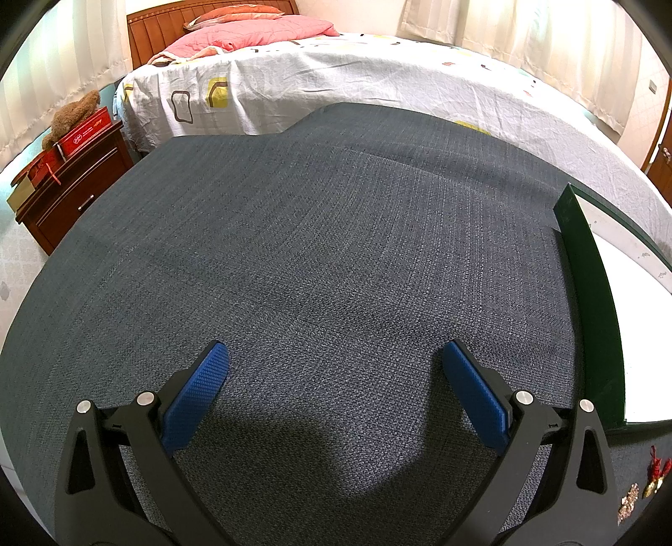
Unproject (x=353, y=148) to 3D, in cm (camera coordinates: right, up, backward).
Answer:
(1.7, 12.1, -23.4)

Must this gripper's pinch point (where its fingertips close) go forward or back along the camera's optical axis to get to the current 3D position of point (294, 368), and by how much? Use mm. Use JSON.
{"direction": "back", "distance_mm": 23}

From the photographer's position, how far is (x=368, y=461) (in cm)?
8.3

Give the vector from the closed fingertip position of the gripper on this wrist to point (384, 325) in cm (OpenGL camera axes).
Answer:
(2.3, 0.9, 1.1)

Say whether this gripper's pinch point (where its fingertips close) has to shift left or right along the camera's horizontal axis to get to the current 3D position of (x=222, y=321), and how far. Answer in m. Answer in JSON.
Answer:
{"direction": "left", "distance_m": 0.057}

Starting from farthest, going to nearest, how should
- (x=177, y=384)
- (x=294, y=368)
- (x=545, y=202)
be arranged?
1. (x=545, y=202)
2. (x=294, y=368)
3. (x=177, y=384)

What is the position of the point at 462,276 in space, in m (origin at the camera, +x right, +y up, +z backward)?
(0.073, -0.003, -0.137)

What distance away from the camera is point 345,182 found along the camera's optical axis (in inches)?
7.31

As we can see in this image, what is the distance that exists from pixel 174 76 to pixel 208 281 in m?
0.764

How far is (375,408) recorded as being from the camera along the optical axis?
0.097m

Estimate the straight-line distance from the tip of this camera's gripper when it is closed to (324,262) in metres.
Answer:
0.041

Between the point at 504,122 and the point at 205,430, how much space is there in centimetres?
49.6

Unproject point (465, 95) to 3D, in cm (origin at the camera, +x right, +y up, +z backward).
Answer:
(20.7, 28.3, -30.6)

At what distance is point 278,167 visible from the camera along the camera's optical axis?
199 mm

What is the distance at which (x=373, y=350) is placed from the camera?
112 millimetres

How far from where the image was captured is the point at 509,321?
119mm

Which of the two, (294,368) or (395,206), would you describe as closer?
(294,368)

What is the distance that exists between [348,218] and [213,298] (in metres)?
0.094

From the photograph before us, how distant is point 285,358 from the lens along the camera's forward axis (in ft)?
0.360

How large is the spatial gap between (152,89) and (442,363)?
37.84 inches

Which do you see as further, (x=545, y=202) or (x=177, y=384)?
(x=545, y=202)

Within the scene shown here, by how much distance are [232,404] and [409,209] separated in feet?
0.514

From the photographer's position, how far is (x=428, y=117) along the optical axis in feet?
1.062

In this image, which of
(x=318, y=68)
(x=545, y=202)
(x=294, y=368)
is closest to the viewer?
(x=294, y=368)

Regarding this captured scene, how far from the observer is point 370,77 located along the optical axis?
35.4 centimetres

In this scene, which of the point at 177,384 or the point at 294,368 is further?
the point at 294,368

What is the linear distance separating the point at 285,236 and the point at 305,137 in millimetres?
155
